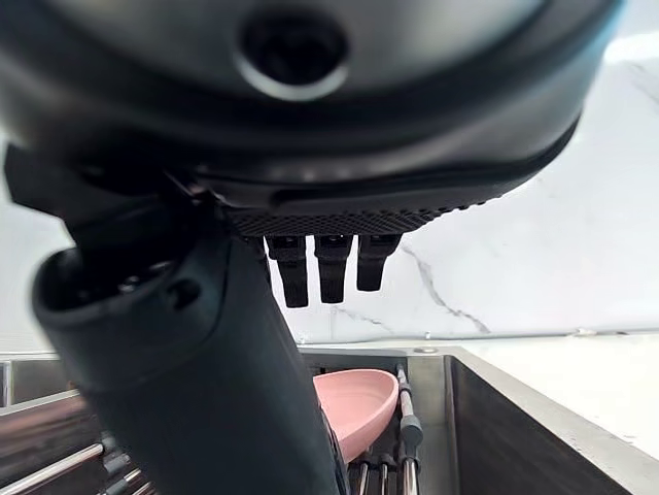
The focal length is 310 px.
- pixel [494, 137]/pixel [421, 278] closer to camera: Pixel [494, 137]
- pixel [303, 456] distance from viewpoint: 0.071 m
- depth to pixel [534, 206]: 0.473 m
- sensor-to-pixel [67, 58] distance: 0.040 m
